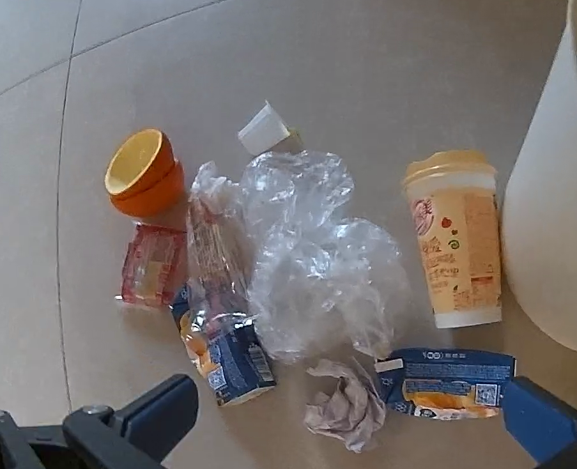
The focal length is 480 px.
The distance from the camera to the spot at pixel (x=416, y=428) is 34.8 cm.
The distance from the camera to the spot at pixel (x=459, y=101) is 42.6 cm.
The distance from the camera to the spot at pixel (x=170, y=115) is 48.7 cm.
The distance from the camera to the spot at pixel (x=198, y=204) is 39.8 cm.
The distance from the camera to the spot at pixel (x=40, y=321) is 45.0 cm.
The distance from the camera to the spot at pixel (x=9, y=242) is 48.9 cm.
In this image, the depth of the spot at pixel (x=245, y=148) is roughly 45.5 cm.
